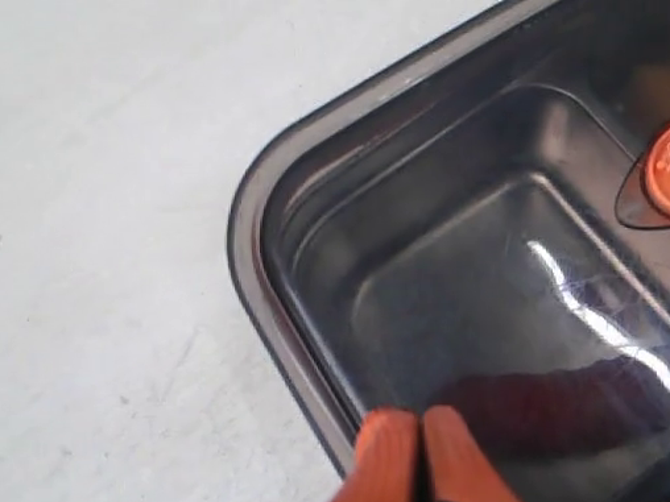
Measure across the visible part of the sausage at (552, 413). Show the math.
Physical size ≈ 3.0 cm
Edge pixels: (547, 372), (558, 457)
Size in the image = √((558 - 547)² + (457 - 372)²) = 86 px
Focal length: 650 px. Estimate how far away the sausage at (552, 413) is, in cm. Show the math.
Distance from the camera = focal length × physical size / size in the image = 650 × 3.0 / 86 = 22.7 cm
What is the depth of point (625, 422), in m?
0.230
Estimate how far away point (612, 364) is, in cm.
23.7
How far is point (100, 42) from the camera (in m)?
0.302
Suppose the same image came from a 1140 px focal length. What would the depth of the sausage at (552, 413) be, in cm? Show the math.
Distance from the camera = focal length × physical size / size in the image = 1140 × 3.0 / 86 = 39.8 cm
